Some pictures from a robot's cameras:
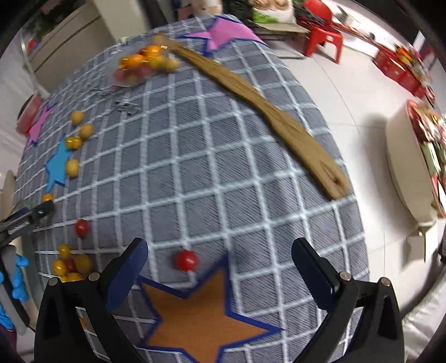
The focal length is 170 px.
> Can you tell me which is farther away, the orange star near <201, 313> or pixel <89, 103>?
pixel <89, 103>
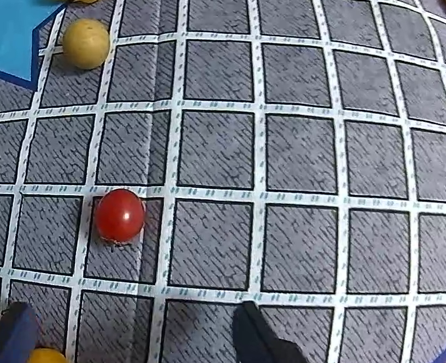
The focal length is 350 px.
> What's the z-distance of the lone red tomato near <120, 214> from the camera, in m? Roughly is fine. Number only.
0.13
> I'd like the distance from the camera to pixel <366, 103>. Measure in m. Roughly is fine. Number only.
0.17
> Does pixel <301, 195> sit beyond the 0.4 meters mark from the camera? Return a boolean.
False
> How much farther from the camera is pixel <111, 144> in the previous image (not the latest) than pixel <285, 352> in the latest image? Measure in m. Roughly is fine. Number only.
0.11
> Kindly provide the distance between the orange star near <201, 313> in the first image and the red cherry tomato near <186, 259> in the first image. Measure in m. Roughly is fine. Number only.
0.06
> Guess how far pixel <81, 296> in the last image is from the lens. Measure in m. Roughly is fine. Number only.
0.14
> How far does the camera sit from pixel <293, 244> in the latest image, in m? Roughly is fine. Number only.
0.15
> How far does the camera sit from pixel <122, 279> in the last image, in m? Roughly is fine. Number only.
0.14
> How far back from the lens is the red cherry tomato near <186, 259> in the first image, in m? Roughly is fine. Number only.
0.14
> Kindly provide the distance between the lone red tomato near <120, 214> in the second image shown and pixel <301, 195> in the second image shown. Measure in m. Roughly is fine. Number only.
0.08
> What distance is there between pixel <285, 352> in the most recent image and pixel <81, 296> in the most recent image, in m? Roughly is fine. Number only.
0.10
